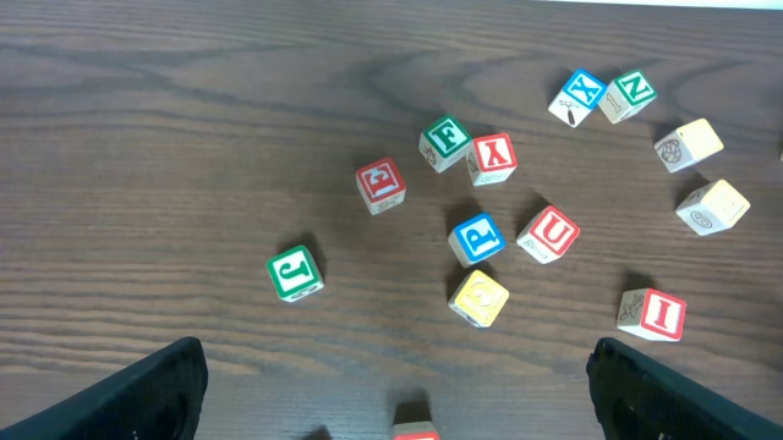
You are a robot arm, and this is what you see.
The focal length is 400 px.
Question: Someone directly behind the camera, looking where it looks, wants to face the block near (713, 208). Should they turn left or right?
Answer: Right

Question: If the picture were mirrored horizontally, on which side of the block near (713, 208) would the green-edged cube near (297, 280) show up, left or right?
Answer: Right

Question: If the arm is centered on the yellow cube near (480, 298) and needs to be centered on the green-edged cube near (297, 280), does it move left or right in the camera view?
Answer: Left

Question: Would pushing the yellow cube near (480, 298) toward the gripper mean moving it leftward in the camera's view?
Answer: Yes

